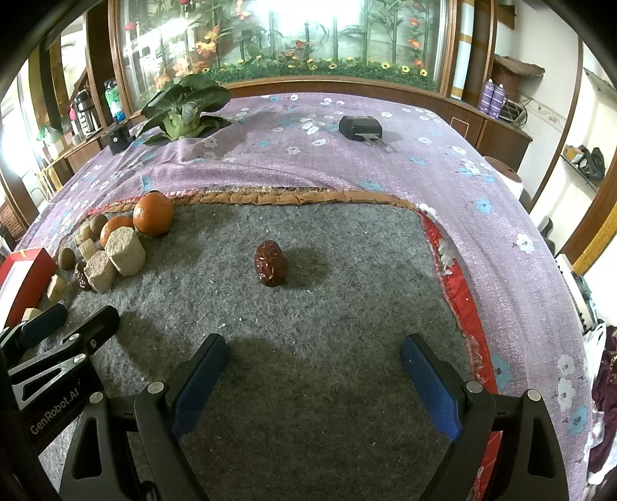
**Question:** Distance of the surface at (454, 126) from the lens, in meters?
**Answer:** Around 0.93 m.

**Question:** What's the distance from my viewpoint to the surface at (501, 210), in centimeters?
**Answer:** Approximately 19 cm.

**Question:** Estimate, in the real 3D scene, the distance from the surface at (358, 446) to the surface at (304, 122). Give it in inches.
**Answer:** Looks like 15 in.

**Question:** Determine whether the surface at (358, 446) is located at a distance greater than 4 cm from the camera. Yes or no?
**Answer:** Yes

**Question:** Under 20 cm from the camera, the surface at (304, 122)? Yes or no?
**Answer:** No

